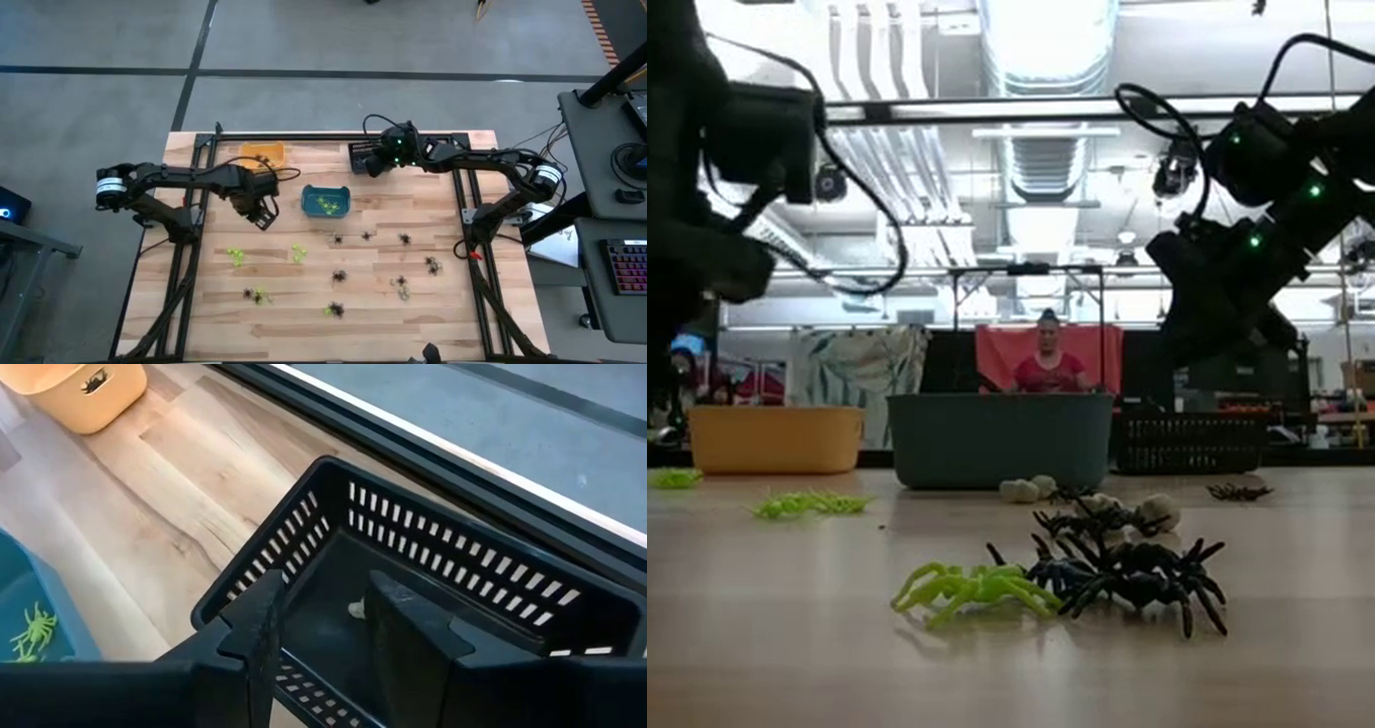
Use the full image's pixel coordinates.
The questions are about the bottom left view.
The black bin @ (474,608) - up or down from the gripper's centerline in the wrist image?

Direction: down.

Sideways move to line up with the black bin @ (474,608), please. (in mm)

84 mm to the right, more or less.

How far ahead of the fingertips is the black bin @ (474,608), measured along the gripper's pointing direction (mm)?

Roughly 66 mm ahead of the tips.

